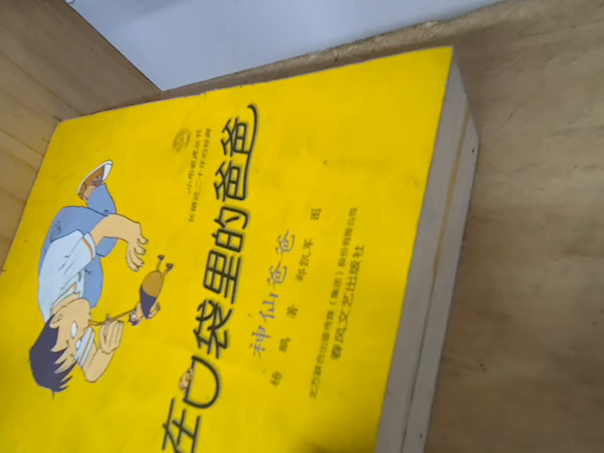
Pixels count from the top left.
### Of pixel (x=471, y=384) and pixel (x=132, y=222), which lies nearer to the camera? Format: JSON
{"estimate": "pixel (x=471, y=384)"}

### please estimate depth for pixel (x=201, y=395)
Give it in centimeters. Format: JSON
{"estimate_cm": 11.8}

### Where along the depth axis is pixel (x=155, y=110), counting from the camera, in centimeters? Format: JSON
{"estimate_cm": 19.0}

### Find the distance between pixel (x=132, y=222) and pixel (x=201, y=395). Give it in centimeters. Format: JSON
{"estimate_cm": 7.8}

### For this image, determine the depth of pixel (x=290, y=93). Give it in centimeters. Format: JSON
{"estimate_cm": 14.1}

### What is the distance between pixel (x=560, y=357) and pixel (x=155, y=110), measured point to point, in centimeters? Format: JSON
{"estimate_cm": 17.1}

